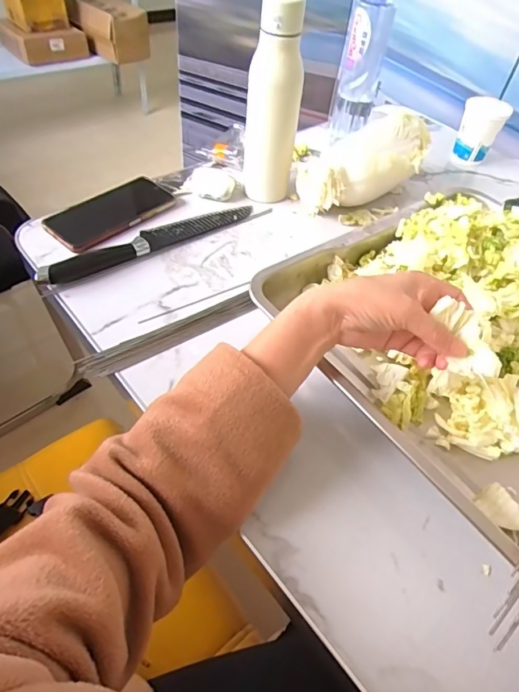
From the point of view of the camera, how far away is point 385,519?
368 mm

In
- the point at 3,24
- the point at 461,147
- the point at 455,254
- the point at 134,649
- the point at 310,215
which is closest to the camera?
the point at 134,649

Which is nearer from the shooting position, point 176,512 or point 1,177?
point 176,512

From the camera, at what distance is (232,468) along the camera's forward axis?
0.319 meters

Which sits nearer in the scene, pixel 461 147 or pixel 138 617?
pixel 138 617

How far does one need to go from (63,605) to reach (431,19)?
1.212 m

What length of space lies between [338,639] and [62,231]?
0.528 meters

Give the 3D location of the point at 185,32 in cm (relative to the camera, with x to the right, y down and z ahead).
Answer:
(-17.1, -72.9, 103.1)

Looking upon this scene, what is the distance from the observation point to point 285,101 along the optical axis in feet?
1.791

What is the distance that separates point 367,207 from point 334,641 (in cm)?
54.3

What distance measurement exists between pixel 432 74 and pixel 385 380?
0.914 metres

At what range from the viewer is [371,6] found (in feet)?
2.067

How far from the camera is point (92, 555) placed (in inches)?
9.53

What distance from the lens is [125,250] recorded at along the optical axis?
1.765 ft

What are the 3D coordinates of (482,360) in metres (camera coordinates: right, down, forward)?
(0.175, 0.011, 0.348)

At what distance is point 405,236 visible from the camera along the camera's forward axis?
0.543m

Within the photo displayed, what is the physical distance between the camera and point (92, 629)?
0.219 m

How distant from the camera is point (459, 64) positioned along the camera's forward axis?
0.967 metres

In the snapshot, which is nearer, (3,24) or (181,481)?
(181,481)

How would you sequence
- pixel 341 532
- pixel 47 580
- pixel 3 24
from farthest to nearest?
pixel 3 24
pixel 341 532
pixel 47 580

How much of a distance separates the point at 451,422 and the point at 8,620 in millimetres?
368

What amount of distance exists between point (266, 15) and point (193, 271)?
296mm

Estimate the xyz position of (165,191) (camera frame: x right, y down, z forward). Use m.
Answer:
(-0.133, -0.219, 0.630)
